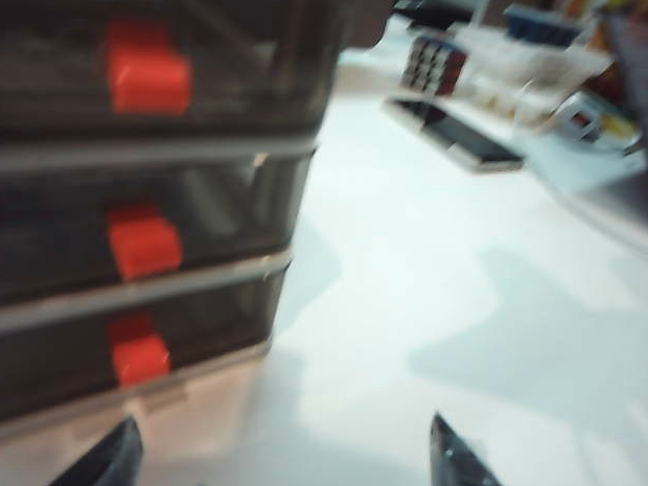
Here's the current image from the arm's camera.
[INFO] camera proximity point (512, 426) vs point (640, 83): point (512, 426)
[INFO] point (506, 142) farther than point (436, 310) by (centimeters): 28.5
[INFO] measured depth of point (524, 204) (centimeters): 41.9
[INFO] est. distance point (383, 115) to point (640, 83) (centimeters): 25.0
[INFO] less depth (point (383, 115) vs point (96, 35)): point (96, 35)
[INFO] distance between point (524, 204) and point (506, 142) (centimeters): 16.5
